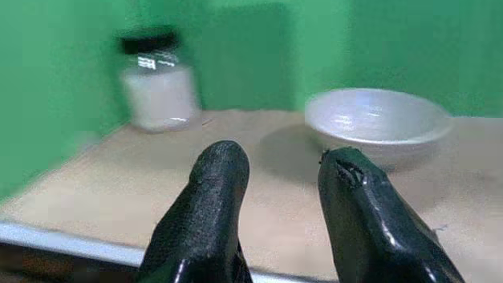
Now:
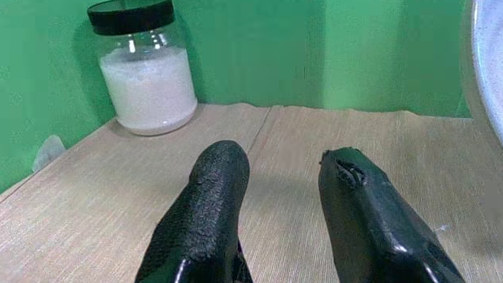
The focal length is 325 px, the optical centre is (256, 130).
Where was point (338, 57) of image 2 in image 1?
[305, 70]
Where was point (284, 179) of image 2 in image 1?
[261, 158]
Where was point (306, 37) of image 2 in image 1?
[280, 55]
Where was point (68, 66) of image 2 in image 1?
[100, 79]
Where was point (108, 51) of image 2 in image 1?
[130, 67]
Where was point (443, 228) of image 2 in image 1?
hidden
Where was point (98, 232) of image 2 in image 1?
[123, 193]
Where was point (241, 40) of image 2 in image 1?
[232, 58]
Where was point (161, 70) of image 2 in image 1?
[170, 81]
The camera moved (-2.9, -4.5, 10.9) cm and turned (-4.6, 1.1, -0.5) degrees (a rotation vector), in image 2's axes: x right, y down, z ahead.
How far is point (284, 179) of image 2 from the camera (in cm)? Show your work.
Same point in image 1: (261, 158)
Lens distortion: small
Corrected for the turn = (261, 158) rotated by (4.6, -1.1, 0.5) degrees = (255, 132)
Parallax in y = 132 − 179 = -47 px
Pixels from centre = 132 − 130 = 2 px
Depth = (focal length × move down − pixels from centre × move ahead) / parallax = (325 × (-4.5) − 2 × 10.9) / (-47) = (-1462.5 − 21.8) / (-47) = -1484.3 / (-47) = 31.6 cm
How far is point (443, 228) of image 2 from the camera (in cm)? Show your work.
Same point in image 1: hidden, so can't triangulate
Depth ≈ 25.6 cm
